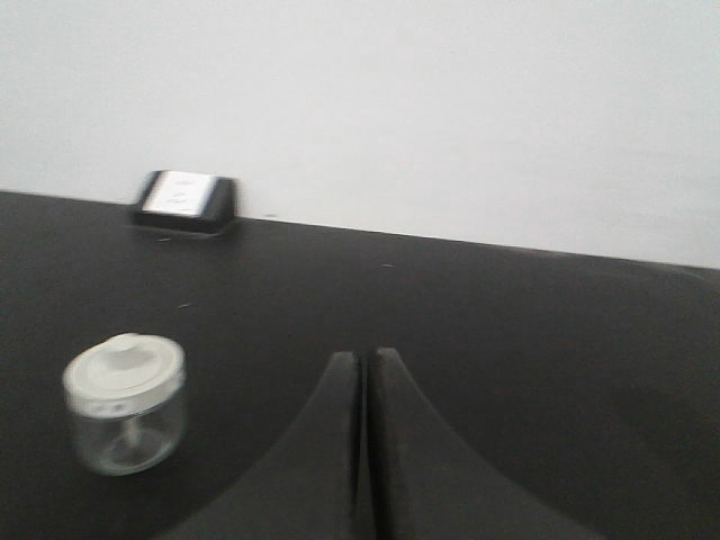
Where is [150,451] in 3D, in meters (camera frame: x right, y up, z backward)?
(-0.159, -0.153, -0.426)

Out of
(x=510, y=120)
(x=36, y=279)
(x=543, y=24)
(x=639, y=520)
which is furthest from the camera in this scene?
(x=510, y=120)

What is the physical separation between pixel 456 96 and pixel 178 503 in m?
0.64

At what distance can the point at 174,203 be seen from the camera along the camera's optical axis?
33.25 inches

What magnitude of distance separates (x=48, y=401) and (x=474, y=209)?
62.9cm

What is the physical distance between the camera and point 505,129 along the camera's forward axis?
82.2cm

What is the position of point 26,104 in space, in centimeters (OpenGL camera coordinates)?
(-53.6, 23.8, -90.1)

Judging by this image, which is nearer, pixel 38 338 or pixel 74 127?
pixel 38 338

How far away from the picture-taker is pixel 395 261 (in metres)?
0.81

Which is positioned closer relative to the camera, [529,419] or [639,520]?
[639,520]

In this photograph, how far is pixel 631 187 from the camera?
82.5 centimetres

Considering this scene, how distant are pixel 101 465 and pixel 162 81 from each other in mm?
611

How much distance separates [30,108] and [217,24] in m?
0.35

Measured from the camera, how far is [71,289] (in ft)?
2.11

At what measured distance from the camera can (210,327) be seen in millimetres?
593

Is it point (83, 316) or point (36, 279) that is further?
point (36, 279)

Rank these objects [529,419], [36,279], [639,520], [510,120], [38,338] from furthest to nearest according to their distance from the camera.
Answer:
[510,120] > [36,279] > [38,338] > [529,419] > [639,520]

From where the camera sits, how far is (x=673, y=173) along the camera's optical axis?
2.650 ft

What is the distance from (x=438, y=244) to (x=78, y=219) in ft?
1.84

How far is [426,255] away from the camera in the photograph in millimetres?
843

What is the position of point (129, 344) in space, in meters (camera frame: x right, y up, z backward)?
(-0.164, -0.067, -0.398)

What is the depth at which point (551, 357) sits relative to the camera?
60.9 cm

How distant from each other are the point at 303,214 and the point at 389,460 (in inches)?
32.04
